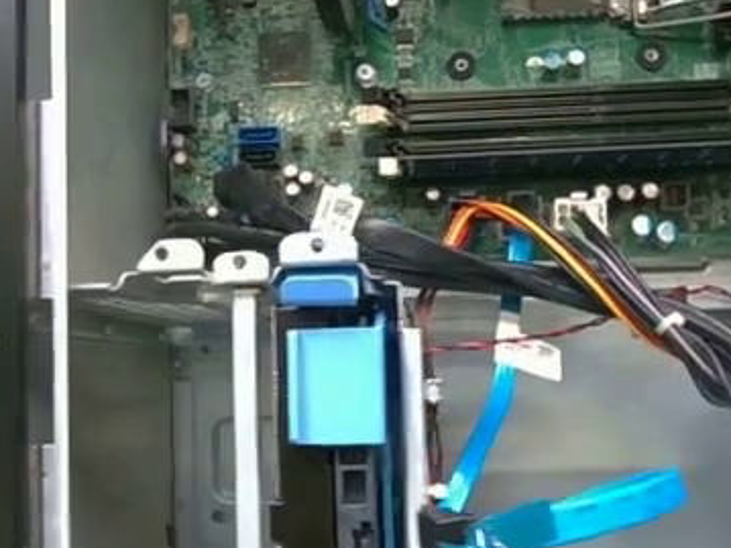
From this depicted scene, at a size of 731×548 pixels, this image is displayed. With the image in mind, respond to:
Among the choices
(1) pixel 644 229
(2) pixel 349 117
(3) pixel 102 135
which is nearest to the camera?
(3) pixel 102 135

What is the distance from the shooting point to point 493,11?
333 millimetres

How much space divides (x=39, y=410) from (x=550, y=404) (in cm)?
21.9

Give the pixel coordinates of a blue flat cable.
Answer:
[558,512]

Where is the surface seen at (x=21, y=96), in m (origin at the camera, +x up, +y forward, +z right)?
(0.038, 0.176, -0.075)

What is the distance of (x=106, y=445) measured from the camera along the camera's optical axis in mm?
260

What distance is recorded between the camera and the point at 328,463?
0.601 feet

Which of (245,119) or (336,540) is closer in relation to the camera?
(336,540)

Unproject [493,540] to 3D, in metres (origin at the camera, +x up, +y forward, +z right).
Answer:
(-0.049, 0.146, 0.024)

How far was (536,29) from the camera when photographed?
0.332 metres

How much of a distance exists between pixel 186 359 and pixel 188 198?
0.220ft

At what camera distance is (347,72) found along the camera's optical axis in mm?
334

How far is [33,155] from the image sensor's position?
0.178m

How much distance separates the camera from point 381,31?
335mm

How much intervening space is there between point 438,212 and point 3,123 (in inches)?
7.26

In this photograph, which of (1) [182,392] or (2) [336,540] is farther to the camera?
(1) [182,392]

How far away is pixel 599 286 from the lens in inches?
10.38

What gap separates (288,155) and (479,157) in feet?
0.263

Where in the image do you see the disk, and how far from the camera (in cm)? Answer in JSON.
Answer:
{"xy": [332, 377], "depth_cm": 18.0}
